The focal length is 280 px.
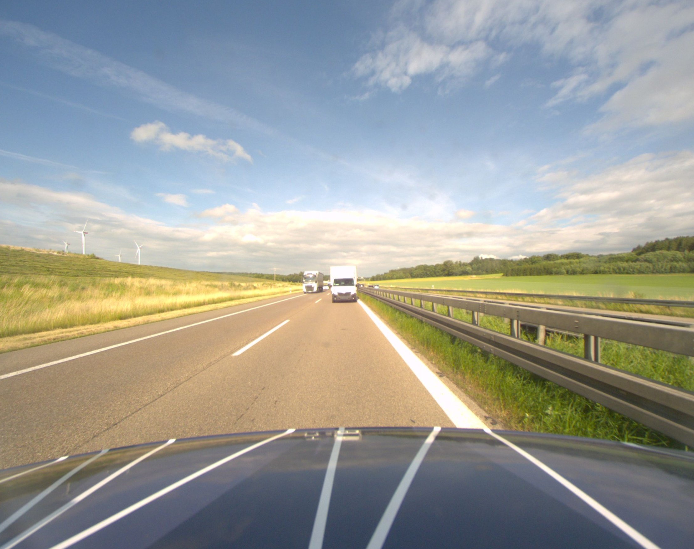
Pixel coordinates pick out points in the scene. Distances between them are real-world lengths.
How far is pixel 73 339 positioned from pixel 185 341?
4.77 m

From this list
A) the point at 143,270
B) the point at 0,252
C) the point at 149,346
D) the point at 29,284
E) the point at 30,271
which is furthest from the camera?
the point at 143,270

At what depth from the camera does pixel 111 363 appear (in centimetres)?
636

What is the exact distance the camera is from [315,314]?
1524 centimetres

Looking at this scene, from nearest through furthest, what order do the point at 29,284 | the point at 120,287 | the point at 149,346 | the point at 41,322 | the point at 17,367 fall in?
the point at 17,367
the point at 149,346
the point at 41,322
the point at 29,284
the point at 120,287

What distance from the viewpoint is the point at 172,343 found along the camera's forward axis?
333 inches

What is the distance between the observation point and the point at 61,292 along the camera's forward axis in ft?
77.6

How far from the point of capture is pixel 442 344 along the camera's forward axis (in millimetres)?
6203

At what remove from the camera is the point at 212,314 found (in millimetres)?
17082

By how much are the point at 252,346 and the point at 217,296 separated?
23.6 m

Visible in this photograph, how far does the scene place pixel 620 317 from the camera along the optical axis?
554 inches

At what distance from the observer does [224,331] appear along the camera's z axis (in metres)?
10.6

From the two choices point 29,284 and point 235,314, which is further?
point 29,284

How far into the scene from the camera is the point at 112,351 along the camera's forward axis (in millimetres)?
7675

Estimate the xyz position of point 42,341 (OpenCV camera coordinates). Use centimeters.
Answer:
(-1059, 234, 953)

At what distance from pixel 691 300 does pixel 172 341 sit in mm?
22867

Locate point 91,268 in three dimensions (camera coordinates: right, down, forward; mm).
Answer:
(-47419, -1123, 51464)

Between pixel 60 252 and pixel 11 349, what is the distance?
95027mm

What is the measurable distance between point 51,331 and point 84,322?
6.36 feet

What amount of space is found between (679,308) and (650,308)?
5.16 feet

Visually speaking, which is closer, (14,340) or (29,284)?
(14,340)

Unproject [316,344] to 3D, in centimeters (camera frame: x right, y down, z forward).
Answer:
(-89, 195, 783)

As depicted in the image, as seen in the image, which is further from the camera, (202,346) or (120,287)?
(120,287)
